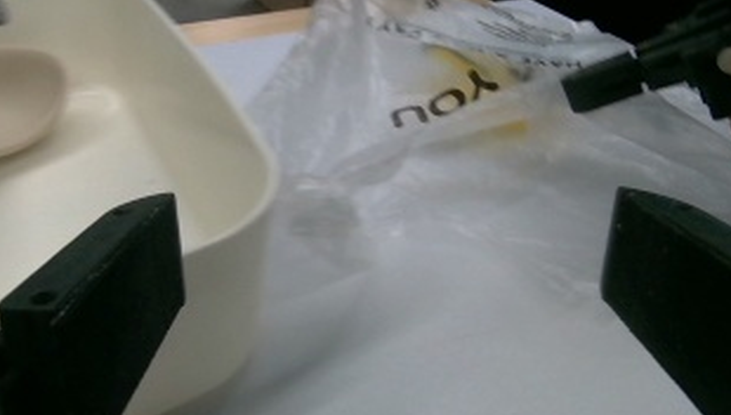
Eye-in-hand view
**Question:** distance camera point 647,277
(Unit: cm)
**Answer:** 9.0 centimeters

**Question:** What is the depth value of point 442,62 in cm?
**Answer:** 44.0 centimeters

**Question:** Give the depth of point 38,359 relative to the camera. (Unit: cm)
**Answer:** 6.0 centimeters

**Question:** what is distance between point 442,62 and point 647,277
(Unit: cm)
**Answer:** 37.7 centimeters

